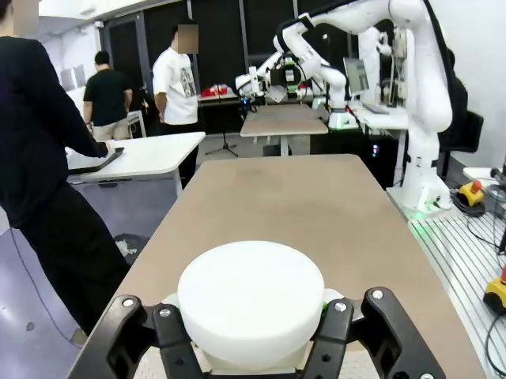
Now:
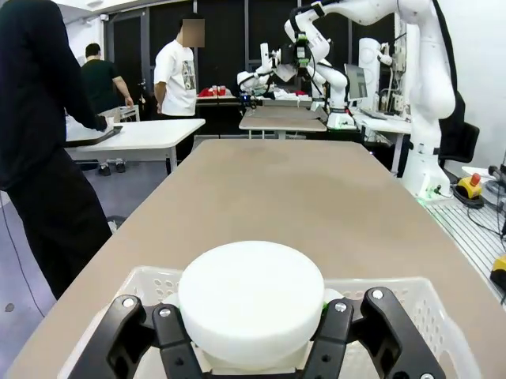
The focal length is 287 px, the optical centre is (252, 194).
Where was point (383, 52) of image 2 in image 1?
[381, 42]
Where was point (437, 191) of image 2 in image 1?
[436, 203]
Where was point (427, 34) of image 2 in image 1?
[421, 41]
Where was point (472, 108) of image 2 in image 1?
[475, 96]
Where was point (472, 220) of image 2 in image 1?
[471, 232]
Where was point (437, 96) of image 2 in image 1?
[433, 110]
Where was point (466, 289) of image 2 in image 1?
[443, 335]
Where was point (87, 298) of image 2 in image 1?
hidden
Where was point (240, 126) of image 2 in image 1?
[242, 134]
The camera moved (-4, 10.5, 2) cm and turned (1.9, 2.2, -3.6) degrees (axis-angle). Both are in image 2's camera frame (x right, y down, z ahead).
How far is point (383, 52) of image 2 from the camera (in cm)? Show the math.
Same point in image 1: (381, 42)
Lens distortion: too large to triangulate
Depth by eye ≈ 253.2 cm
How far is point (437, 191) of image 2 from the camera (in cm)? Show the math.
Same point in image 1: (436, 203)
Lens distortion: too large to triangulate
Depth by eye ≈ 82.9 cm
